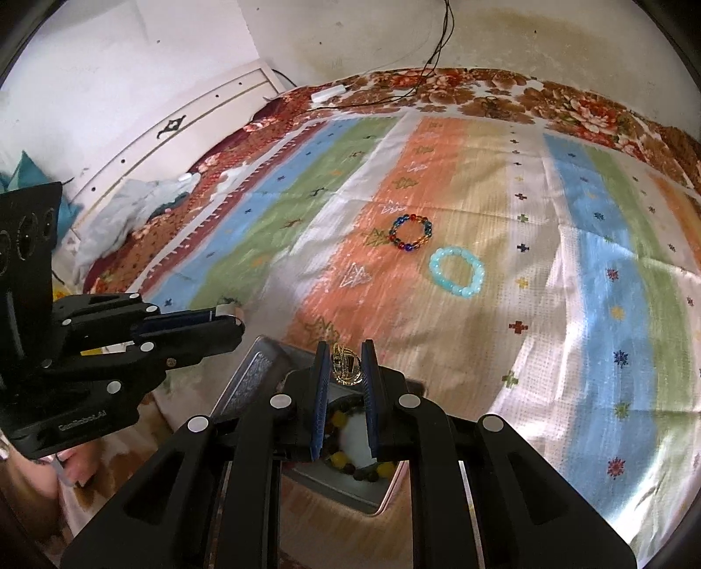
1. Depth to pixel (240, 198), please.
52.4 cm
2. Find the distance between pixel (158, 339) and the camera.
10.1 cm
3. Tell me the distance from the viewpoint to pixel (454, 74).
68.6 cm
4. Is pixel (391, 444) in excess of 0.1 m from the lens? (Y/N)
N
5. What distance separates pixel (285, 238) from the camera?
38.8 cm
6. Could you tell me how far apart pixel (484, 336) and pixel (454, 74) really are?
96.2 cm
